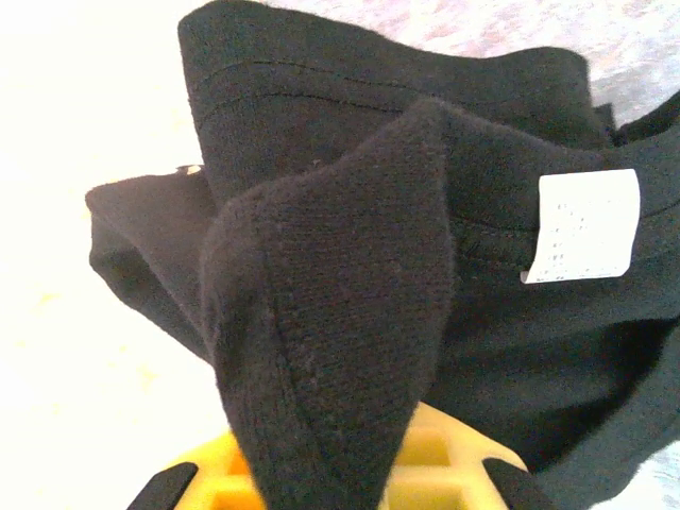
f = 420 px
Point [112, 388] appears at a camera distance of 11.4 inches.
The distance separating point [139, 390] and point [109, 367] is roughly 1.1 inches.
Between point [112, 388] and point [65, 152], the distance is 6.6 inches.
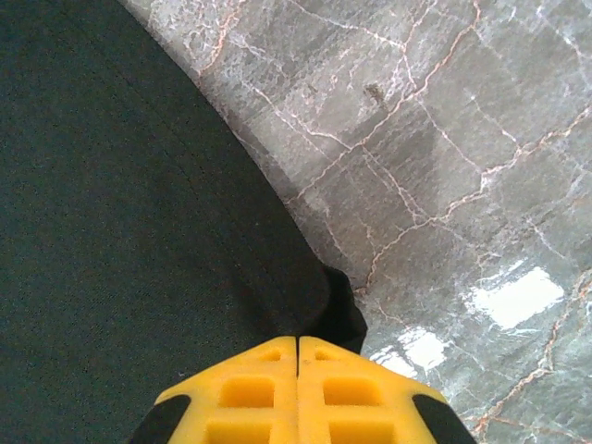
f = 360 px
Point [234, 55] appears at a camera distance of 4.3 inches.
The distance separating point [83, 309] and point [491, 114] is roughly 6.1 inches.
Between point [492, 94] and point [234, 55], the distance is 2.9 inches.
